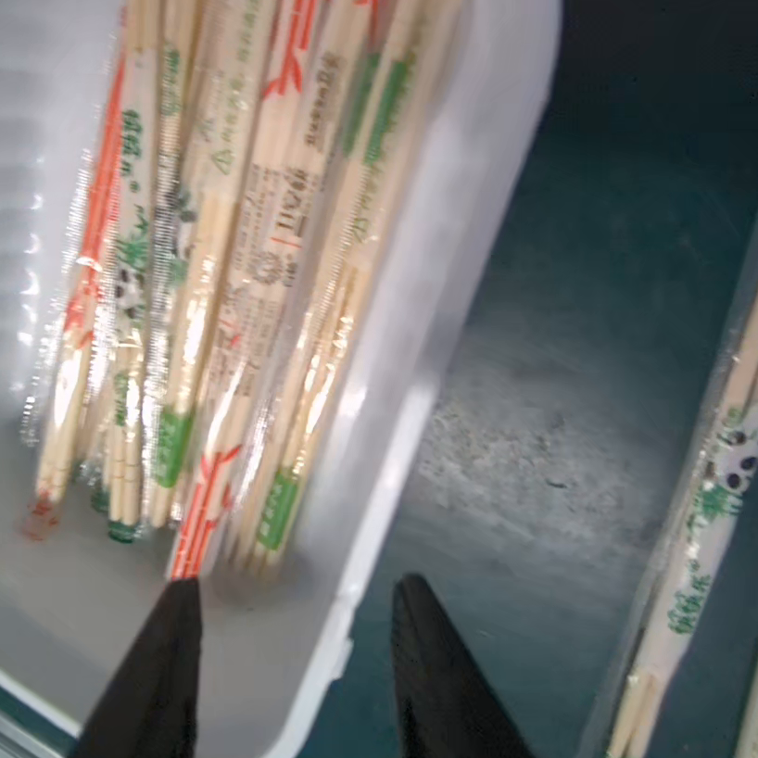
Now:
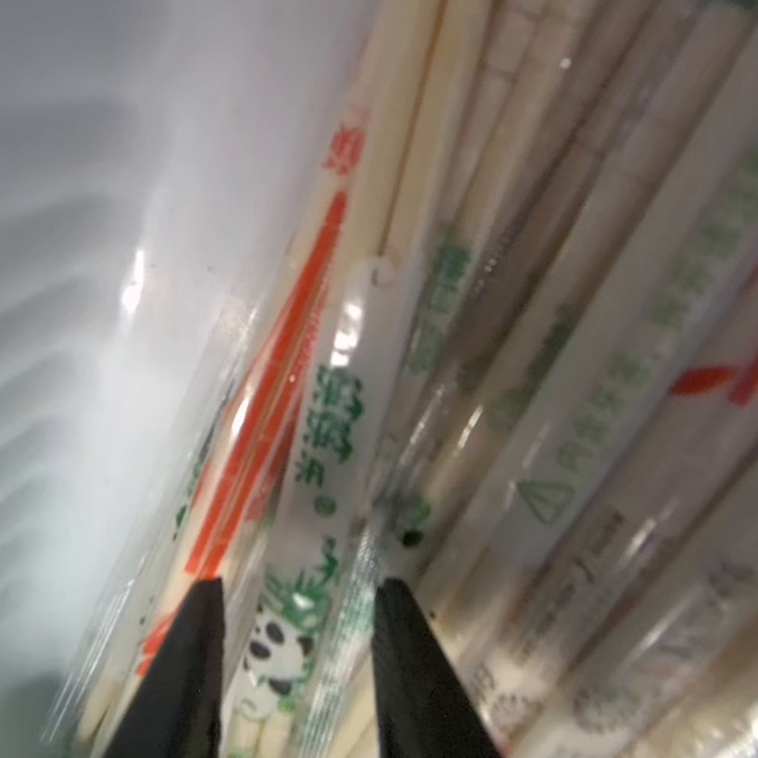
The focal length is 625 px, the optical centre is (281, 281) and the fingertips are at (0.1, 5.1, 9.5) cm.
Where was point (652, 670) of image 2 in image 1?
[278, 238]
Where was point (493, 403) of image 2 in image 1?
[199, 125]
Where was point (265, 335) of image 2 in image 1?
[105, 112]
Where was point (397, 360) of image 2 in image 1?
[155, 105]
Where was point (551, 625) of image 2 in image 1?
[244, 238]
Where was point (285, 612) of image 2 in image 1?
[127, 259]
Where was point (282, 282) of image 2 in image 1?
[109, 84]
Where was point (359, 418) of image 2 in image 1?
[141, 134]
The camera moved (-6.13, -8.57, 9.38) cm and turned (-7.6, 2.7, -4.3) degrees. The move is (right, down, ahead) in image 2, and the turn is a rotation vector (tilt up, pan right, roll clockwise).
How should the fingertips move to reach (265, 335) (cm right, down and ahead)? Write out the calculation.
Same point in image 1: (105, 112)
Lens distortion: small, but non-square pixels can throw off triangulation
Depth ≈ 9.8 cm
Right of the camera = (x - centre x) × depth / focal length = (265 - 281) × 9.8 / 625 = -0.3 cm
Down from the camera = (y - centre y) × depth / focal length = (335 - 281) × 9.8 / 625 = 0.8 cm
Offset = (right, down, depth) - fingertips = (-0.3, 0.8, 9.8) - (0.1, 5.1, 9.5) = (-0.4, -4.3, 0.3) cm
Between the fingers? no
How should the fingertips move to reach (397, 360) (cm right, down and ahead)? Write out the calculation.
Same point in image 1: (155, 105)
Lens distortion: small, but non-square pixels can throw off triangulation
Depth ≈ 8.8 cm
Right of the camera = (x - centre x) × depth / focal length = (397 - 281) × 8.8 / 625 = 1.6 cm
Down from the camera = (y - centre y) × depth / focal length = (360 - 281) × 8.8 / 625 = 1.1 cm
Offset = (right, down, depth) - fingertips = (1.6, 1.1, 8.8) - (0.1, 5.1, 9.5) = (1.5, -4.0, -0.7) cm
Between the fingers? no
